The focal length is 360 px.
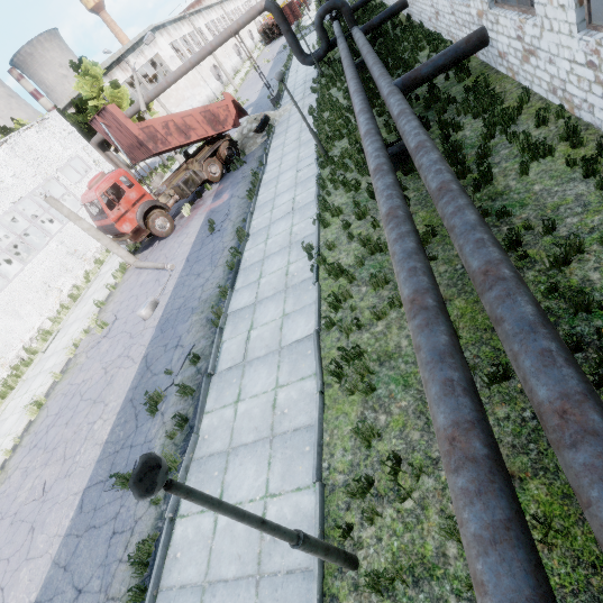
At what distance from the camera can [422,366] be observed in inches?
174

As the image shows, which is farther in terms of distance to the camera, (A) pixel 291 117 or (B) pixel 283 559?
(A) pixel 291 117

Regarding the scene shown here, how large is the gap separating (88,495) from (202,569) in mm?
4410

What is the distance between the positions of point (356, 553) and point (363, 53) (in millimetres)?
19118

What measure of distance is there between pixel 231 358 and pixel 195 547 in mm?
3774

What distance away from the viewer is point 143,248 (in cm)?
1969

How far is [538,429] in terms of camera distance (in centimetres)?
436

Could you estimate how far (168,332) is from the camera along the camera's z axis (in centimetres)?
1172

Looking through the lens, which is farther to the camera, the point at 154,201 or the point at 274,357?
the point at 154,201

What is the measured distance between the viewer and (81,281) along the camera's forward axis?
2159 centimetres

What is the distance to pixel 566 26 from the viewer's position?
6.32 m

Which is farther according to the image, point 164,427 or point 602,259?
point 164,427

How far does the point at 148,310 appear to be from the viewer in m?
13.3

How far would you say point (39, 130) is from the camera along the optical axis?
24.0m

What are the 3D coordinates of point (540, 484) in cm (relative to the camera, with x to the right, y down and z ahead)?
(272, 207, 404)

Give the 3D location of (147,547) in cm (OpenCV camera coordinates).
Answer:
(-262, 421, 651)

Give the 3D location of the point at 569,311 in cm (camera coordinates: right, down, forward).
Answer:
(387, 14, 499)

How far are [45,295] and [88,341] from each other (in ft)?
25.1

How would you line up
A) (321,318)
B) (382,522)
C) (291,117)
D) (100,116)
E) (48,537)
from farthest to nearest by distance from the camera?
(291,117) > (100,116) > (48,537) > (321,318) > (382,522)

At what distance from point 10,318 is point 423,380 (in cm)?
2139

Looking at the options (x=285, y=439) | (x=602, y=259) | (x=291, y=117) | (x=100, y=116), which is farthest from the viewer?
(x=291, y=117)

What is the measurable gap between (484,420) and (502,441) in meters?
1.16

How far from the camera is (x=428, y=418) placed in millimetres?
5239
